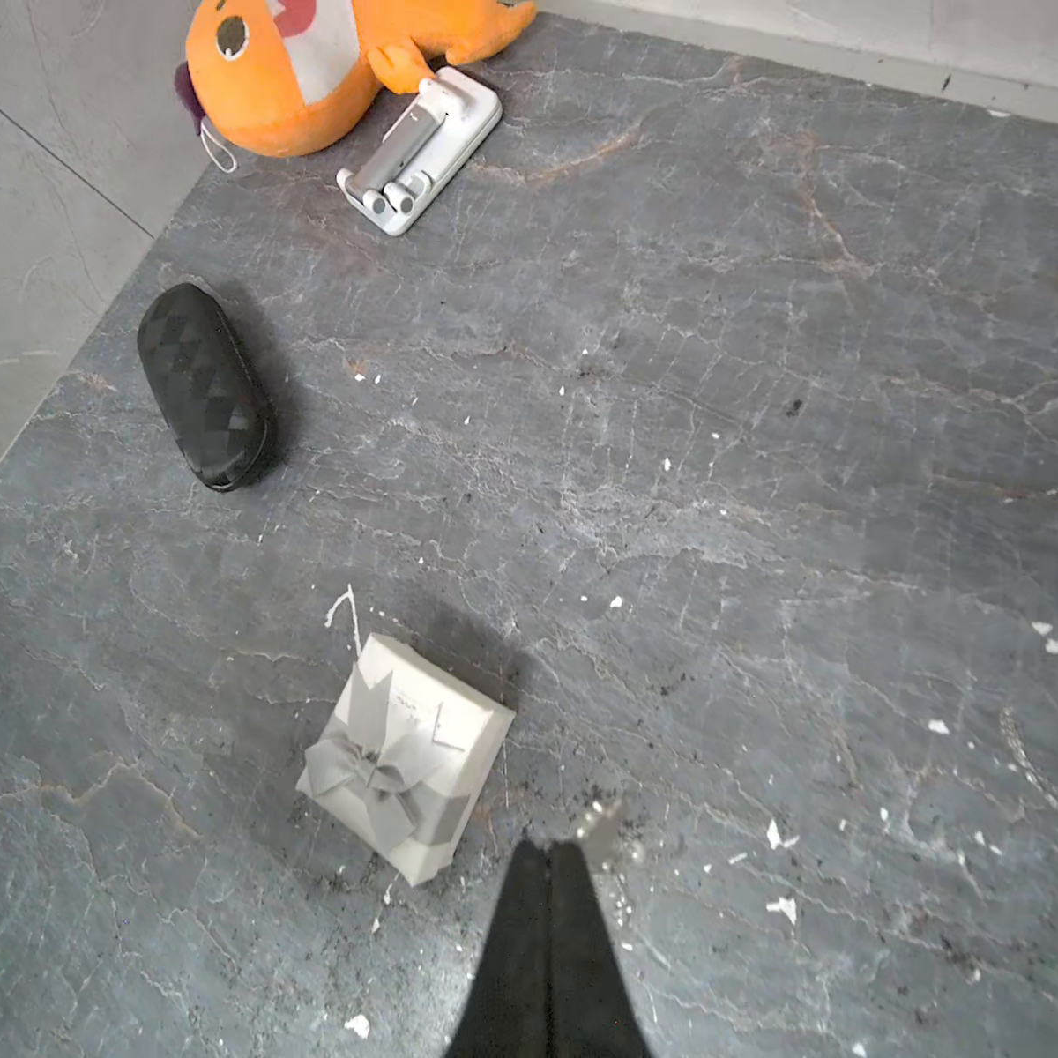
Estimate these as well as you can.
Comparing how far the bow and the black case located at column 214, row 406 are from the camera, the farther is the black case.
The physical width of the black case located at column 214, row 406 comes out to 0.060 metres.
